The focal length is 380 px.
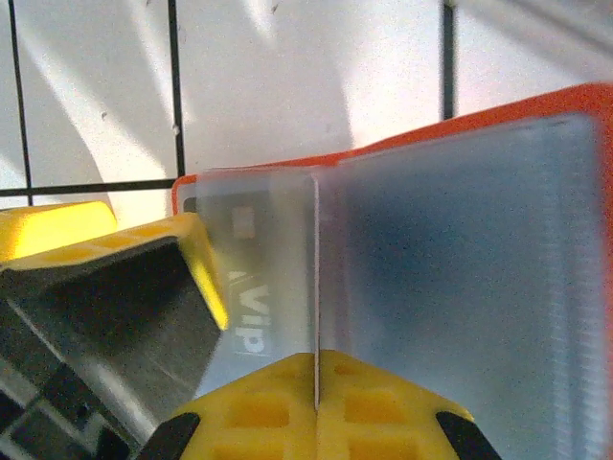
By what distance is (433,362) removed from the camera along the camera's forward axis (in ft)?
0.360

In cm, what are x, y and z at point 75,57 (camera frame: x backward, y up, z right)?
(-16.9, 7.9, -10.4)

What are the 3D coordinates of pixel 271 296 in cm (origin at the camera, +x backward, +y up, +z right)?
(-13.2, -2.2, -1.2)

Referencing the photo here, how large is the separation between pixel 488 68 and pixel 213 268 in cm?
9.9

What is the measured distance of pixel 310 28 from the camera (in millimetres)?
123

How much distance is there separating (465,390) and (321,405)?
6.0cm

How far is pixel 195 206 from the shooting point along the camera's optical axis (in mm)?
143

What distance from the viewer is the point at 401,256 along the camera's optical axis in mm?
111

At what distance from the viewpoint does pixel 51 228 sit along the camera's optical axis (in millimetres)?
145

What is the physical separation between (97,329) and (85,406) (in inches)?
0.69

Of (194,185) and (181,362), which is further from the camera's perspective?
(194,185)

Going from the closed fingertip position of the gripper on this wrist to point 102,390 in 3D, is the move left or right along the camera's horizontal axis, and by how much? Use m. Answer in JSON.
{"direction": "left", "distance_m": 0.046}

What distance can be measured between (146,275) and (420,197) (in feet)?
0.245

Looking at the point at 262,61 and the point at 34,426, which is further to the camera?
the point at 262,61

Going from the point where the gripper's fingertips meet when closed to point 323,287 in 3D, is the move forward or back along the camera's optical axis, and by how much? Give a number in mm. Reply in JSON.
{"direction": "forward", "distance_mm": 33}

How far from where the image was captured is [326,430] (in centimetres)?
5.9

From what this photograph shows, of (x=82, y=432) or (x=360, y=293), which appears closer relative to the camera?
(x=82, y=432)

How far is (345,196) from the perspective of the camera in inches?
4.68

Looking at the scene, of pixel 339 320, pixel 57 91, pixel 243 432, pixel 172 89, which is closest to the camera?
pixel 243 432

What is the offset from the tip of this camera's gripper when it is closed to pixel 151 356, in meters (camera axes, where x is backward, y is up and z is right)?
(0.000, 0.004, -0.040)

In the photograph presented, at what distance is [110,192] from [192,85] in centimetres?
6.2

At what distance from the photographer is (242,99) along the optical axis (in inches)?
5.35

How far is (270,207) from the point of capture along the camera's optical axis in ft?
0.420

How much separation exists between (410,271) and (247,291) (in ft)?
0.190

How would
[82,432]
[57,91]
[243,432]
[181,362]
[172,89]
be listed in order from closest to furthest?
[243,432] → [82,432] → [181,362] → [172,89] → [57,91]

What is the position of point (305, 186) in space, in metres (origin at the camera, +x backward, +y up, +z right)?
(-0.123, 0.015, 0.000)

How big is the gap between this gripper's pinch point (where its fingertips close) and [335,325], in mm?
34
